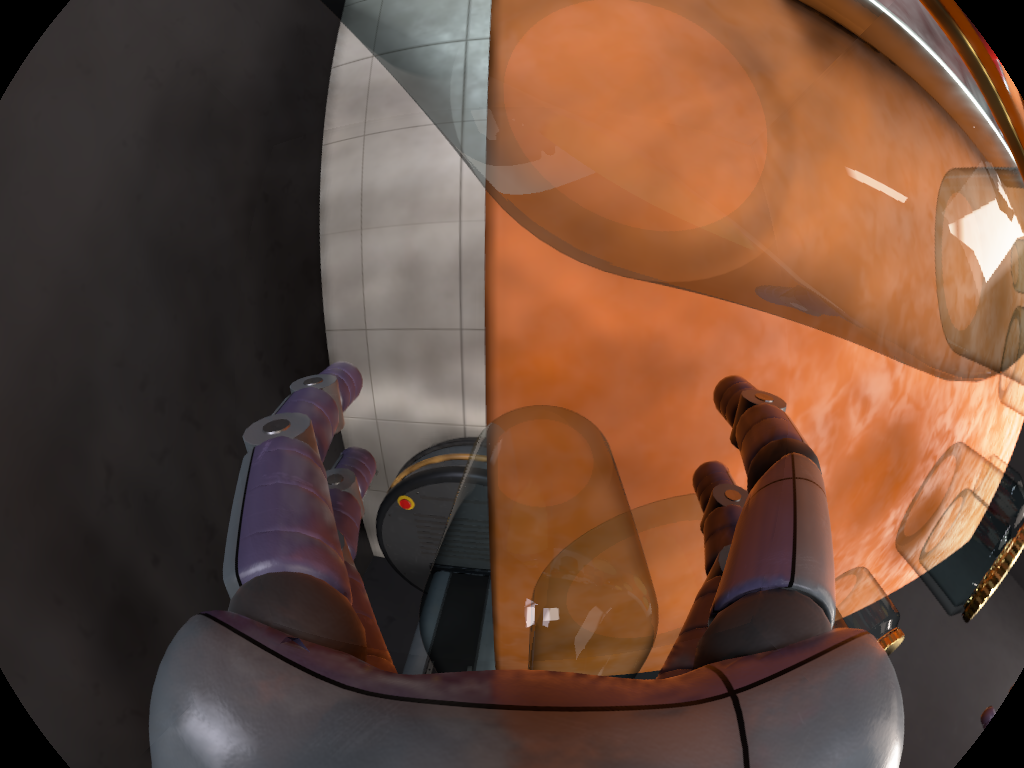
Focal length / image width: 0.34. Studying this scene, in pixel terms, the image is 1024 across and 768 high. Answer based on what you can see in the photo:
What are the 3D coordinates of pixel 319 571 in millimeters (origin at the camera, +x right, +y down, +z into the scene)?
(-30, 29, 44)

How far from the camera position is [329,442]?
10.2 cm

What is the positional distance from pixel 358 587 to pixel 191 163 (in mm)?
814

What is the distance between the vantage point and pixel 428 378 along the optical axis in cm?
103.7

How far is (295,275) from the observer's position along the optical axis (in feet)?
2.69

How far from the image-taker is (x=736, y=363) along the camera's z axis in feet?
0.68

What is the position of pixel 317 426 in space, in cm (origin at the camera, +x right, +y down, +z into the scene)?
(-5.8, 1.3, 9.4)

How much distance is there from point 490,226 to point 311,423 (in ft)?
0.51

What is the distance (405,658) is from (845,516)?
1.24m

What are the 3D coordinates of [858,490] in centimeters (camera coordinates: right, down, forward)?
(37.3, 11.5, 23.6)

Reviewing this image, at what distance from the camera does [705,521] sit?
12.2cm

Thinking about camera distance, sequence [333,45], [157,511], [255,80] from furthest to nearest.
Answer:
1. [333,45]
2. [255,80]
3. [157,511]

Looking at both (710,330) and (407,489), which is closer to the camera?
(710,330)

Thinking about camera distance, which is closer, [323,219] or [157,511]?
[157,511]

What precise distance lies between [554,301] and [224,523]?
32.86 inches

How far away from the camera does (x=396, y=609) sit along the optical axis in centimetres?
108.6

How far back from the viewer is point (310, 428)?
0.276 feet

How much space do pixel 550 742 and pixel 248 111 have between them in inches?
39.80

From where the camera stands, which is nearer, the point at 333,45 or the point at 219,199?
the point at 219,199

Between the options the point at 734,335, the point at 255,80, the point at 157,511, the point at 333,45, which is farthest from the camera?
the point at 333,45

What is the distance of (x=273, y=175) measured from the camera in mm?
640

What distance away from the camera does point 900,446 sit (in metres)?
0.21

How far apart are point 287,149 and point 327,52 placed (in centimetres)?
42.4
